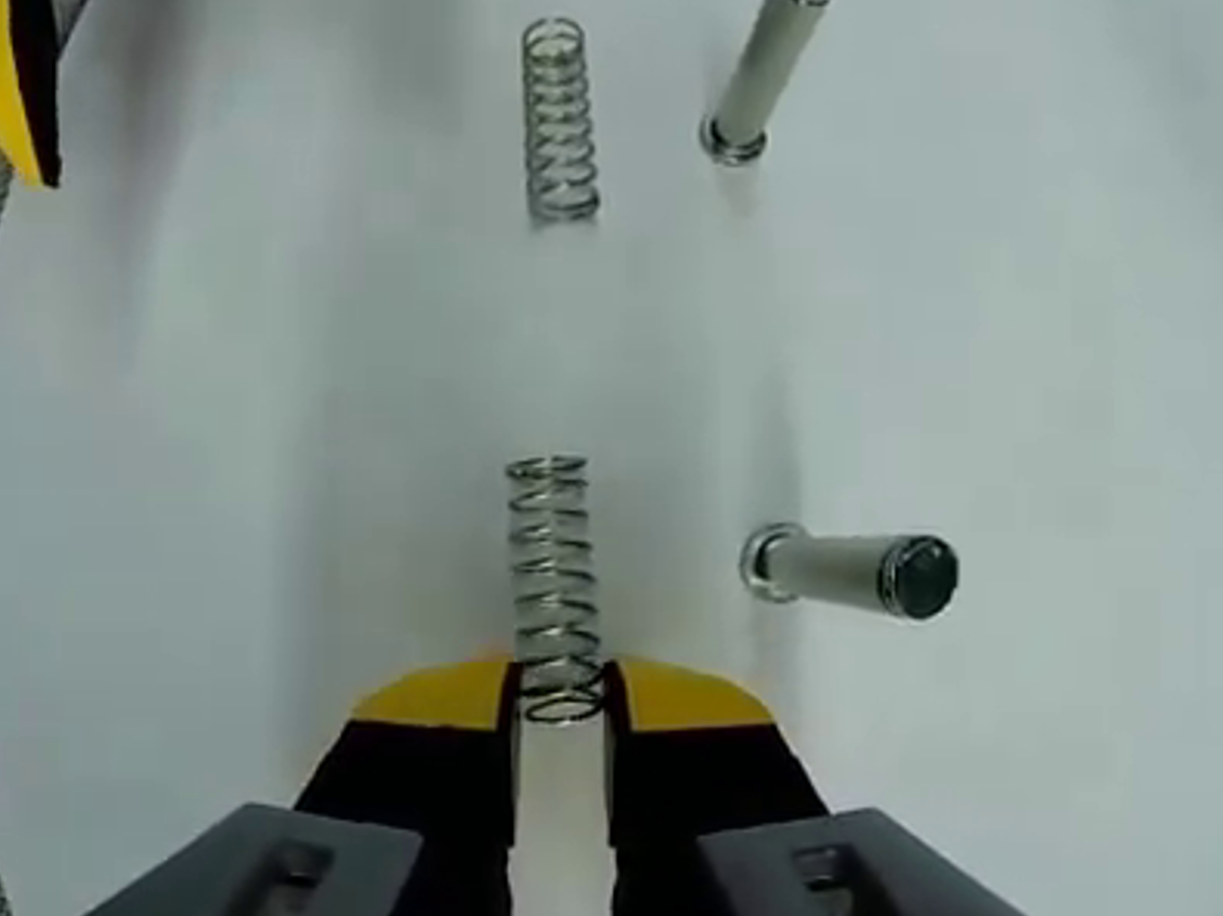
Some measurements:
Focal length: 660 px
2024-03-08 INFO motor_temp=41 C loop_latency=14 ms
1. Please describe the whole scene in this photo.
A gripper with black and yellow fingers holds a metal coil spring over a plain pale surface. Another spring is further up, and two pale cylindrical pieces with shiny metal ends are on the right. Part of another yellow and black object shows at the top left corner.
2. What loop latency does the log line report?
14 ms
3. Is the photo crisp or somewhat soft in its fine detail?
Somewhat soft
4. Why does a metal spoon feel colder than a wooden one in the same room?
Metal conducts heat away from your hand faster than wood does.
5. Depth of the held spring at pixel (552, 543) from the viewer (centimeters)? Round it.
13 cm
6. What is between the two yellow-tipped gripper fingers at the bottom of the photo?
A metal coil spring
